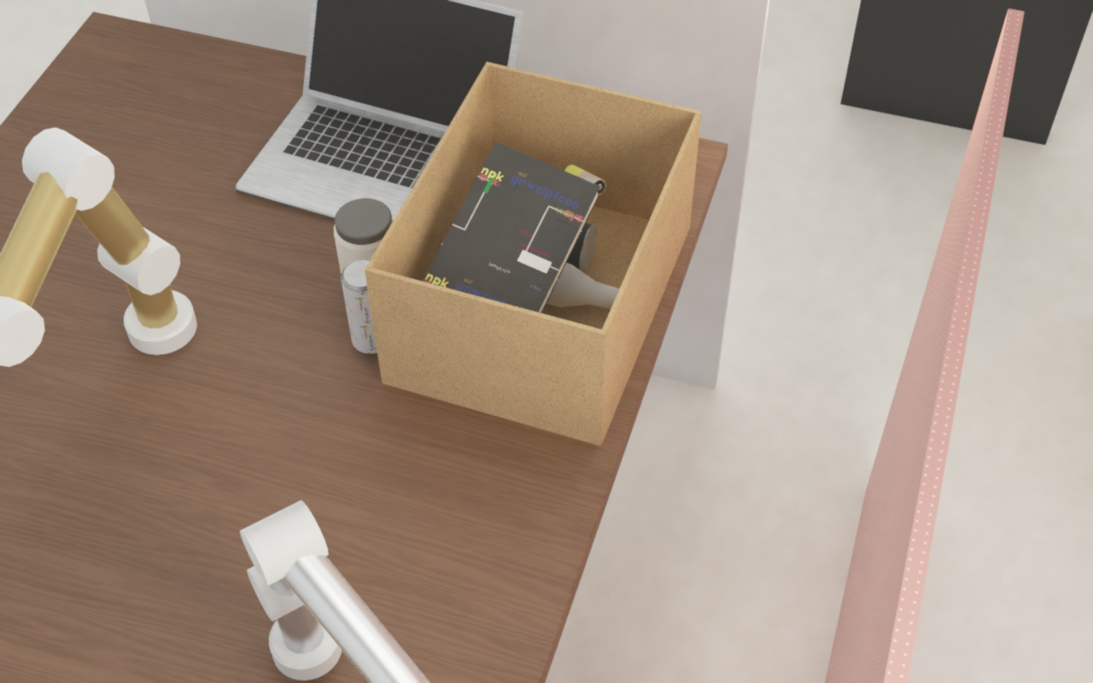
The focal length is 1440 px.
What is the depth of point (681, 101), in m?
2.33
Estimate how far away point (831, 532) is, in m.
2.66
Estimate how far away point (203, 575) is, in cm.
170.1
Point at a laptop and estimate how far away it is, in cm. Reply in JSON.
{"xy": [377, 99], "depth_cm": 218.3}
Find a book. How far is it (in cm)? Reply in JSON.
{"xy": [514, 230], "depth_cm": 183.5}
